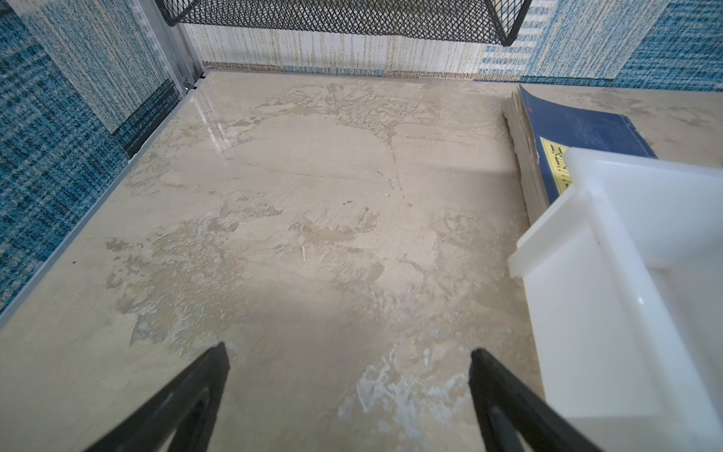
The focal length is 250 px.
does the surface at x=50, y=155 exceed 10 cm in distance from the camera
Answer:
yes
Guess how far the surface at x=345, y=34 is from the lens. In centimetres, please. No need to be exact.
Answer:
35 cm
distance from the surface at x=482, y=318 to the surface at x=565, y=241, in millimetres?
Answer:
66 mm
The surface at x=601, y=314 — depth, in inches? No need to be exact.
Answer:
4 in
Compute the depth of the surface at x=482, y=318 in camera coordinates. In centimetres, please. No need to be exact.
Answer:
17 cm
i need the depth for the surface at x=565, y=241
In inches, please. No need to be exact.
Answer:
5 in
